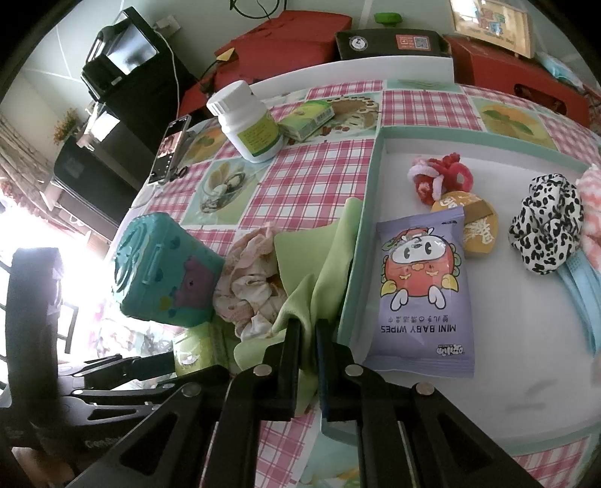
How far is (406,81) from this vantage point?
0.238m

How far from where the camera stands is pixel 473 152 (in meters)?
0.147

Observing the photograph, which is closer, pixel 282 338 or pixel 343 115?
pixel 282 338

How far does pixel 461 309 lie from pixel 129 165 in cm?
97.6

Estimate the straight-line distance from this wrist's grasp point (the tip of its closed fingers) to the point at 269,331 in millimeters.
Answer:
26

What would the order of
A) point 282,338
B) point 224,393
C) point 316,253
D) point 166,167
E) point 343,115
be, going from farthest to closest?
point 166,167 → point 343,115 → point 316,253 → point 282,338 → point 224,393

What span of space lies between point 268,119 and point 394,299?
0.755 feet

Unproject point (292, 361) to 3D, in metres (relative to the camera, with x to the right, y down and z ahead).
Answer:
(-0.005, 0.038, 0.085)

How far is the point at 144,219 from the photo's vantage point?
0.144 meters

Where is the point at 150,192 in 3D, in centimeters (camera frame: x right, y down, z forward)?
(-31.0, -14.7, 37.1)

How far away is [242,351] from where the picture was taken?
12.2 centimetres

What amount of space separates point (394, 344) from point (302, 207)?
14.1 cm

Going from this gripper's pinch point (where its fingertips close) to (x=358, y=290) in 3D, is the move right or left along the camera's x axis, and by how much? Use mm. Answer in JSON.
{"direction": "right", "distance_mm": 31}

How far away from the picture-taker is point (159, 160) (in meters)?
0.373

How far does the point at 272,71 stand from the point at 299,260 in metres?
0.429

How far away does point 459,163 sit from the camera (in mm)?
126

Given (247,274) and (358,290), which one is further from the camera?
(247,274)

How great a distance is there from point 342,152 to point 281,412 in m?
0.230

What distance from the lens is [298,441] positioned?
12.0 centimetres

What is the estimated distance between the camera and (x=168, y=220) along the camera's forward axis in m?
0.140

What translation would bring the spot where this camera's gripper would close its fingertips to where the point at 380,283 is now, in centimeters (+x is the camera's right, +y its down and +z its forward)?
(4.7, -2.4, 1.3)

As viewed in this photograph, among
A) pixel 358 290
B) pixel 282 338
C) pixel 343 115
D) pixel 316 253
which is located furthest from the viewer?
pixel 343 115

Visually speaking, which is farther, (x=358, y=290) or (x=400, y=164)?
(x=400, y=164)

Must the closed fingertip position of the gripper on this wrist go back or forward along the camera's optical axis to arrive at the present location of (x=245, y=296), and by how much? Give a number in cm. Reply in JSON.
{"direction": "forward", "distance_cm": 2.6}

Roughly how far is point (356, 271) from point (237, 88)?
0.698 ft

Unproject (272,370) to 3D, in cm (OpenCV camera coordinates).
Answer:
(-1.2, 4.0, 8.0)

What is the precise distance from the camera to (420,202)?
156 millimetres
